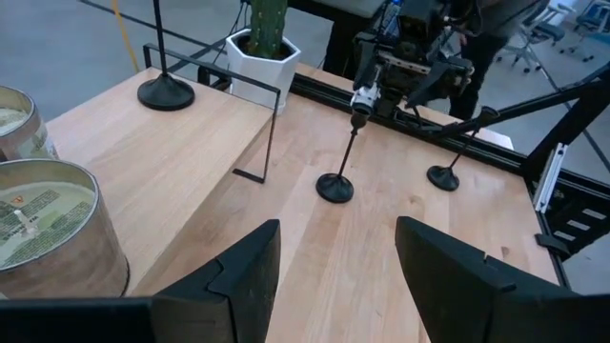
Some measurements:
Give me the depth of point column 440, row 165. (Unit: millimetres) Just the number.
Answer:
685
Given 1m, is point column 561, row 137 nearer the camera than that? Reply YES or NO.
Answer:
YES
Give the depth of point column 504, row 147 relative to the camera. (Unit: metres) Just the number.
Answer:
0.790
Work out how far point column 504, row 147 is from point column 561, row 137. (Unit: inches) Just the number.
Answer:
5.6
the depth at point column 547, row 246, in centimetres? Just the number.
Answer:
56.3
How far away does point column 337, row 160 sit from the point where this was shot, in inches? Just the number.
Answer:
24.3
